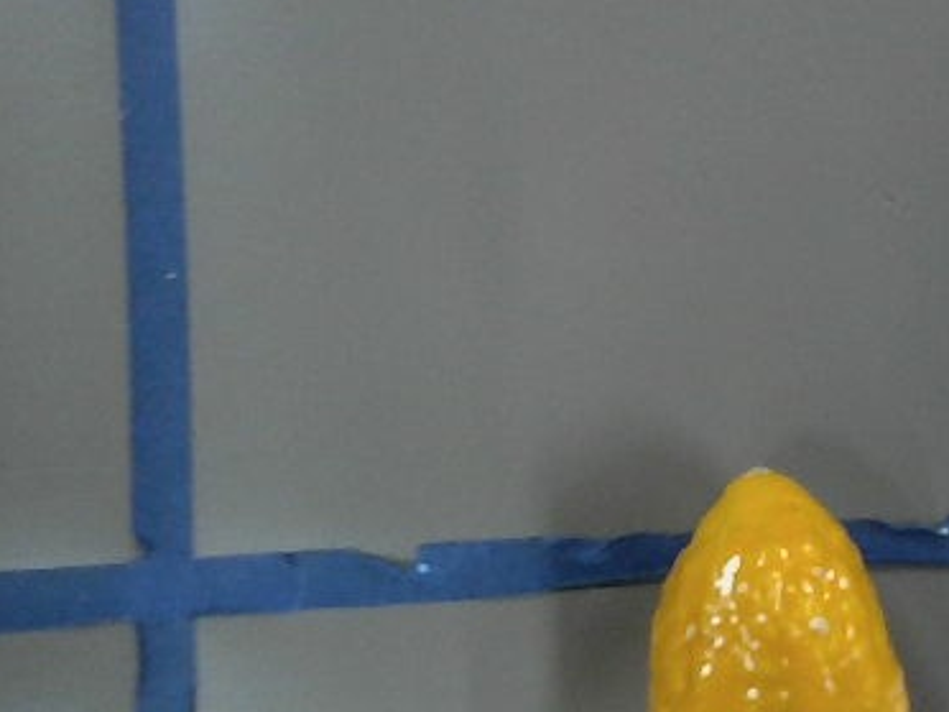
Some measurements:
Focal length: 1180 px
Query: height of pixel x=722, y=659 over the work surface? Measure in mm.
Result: Measured up from the work surface, pixel x=722, y=659 is at 29 millimeters.
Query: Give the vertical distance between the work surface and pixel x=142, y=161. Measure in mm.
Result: Relative to the work surface, the height of pixel x=142, y=161 is 0 millimeters.
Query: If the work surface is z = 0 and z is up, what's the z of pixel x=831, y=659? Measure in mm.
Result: Pixel x=831, y=659 is 30 millimeters above the work surface.
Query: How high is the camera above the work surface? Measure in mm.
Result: The lens's height over the work surface is 195 millimeters.
